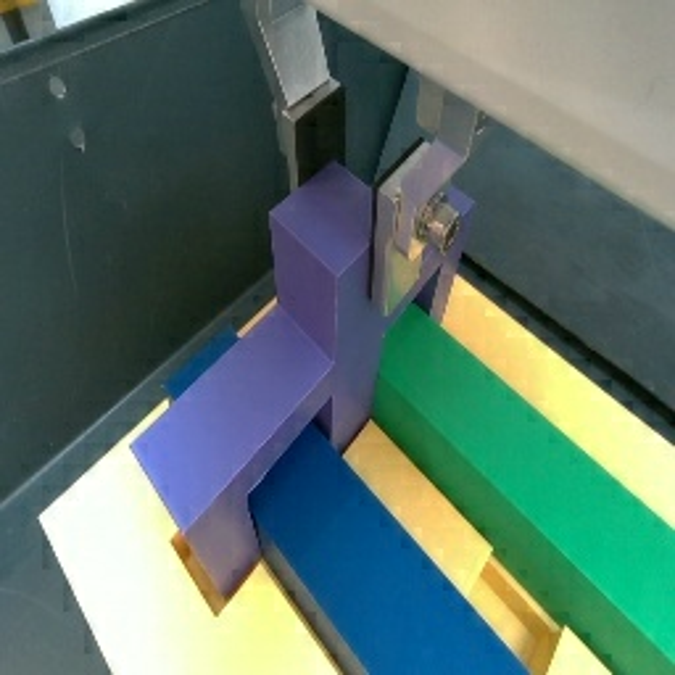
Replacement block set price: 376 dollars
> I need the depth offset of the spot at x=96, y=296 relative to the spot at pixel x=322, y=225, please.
about 4.1 in
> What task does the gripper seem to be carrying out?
Fitting or removing an interlocking block
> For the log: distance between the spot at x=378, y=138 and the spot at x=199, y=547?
about 12.3 in
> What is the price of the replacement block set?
376 dollars
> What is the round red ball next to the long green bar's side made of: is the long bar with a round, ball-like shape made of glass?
There is no red ball, and the long green bar is a straight, flat-sided block rather than a round one.
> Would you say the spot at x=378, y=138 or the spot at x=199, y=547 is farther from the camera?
the spot at x=378, y=138
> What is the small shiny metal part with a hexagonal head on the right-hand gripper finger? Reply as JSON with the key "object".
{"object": "bolt"}
